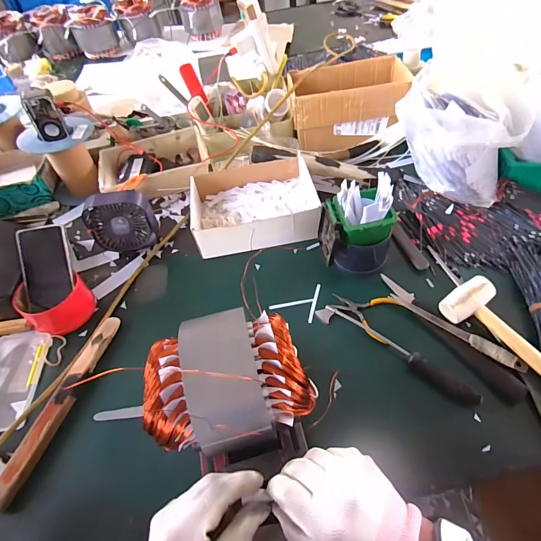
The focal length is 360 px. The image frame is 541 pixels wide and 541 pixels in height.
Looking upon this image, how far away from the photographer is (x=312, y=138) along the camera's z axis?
0.834 metres

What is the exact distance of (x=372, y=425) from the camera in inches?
18.86

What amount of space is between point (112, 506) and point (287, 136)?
794 millimetres

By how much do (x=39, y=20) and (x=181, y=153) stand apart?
911 mm

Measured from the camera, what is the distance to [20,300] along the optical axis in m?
0.607

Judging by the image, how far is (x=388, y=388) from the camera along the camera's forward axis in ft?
1.641

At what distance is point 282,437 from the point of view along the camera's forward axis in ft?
1.493

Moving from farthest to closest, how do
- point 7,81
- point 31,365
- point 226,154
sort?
point 7,81 > point 226,154 > point 31,365

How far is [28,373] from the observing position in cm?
59.5

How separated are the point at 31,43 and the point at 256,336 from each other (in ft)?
5.058

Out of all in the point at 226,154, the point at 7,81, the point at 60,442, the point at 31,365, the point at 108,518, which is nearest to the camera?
the point at 108,518

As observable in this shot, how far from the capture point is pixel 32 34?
4.290 feet

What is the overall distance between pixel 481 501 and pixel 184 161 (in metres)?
1.227

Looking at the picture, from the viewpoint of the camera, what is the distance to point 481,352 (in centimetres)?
50.4

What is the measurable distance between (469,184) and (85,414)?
744mm

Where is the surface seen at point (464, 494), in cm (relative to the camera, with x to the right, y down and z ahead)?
(56.1, 64.4, 99.8)

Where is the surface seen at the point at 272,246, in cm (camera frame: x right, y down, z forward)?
(0.6, -4.6, 68.1)

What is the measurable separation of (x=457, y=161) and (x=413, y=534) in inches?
22.26

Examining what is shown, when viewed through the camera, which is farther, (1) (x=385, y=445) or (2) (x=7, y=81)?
(2) (x=7, y=81)

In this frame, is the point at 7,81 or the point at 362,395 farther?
the point at 7,81

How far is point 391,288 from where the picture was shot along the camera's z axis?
0.602 metres

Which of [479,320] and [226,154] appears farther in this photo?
[226,154]

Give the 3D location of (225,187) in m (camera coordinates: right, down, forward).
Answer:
(-0.097, -0.181, 0.787)
